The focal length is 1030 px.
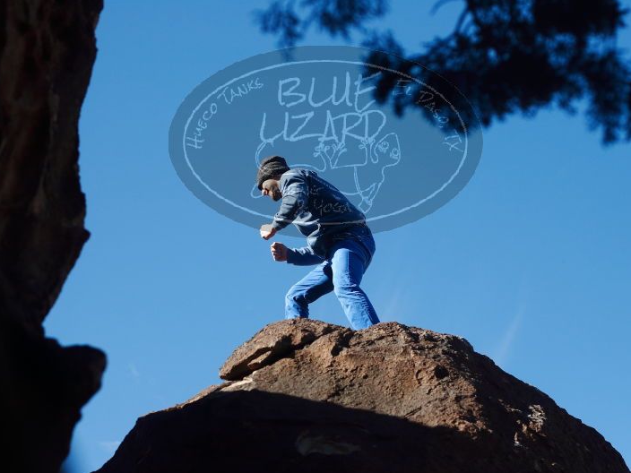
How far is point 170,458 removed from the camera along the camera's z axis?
6520 millimetres

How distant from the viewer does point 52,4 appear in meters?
5.04

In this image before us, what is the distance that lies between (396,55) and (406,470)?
102 inches

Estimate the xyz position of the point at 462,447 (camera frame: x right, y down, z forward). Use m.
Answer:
(0.93, 1.33, 6.47)

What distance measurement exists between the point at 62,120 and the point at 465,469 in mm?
3224

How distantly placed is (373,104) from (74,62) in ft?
7.21

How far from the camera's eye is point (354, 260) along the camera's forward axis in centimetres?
782

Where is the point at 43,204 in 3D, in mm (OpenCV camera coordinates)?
(-1278, -150, 4845)

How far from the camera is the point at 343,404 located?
6.83 metres

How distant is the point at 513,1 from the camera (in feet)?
19.9

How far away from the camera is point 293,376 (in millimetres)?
7075

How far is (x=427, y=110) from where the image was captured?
21.6 ft

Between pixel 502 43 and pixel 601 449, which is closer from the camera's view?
pixel 502 43

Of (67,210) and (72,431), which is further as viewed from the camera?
(67,210)

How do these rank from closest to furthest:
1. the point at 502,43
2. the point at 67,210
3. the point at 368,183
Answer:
the point at 67,210 < the point at 502,43 < the point at 368,183

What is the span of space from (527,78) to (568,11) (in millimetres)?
456

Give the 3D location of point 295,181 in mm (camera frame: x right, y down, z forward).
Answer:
(-153, -419, 7815)

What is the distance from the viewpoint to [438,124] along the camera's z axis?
6606mm

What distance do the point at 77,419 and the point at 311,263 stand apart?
14.4 ft

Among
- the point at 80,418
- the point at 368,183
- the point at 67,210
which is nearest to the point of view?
the point at 80,418

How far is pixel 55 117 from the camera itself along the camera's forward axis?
15.9 ft

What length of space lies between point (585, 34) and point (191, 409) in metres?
3.48
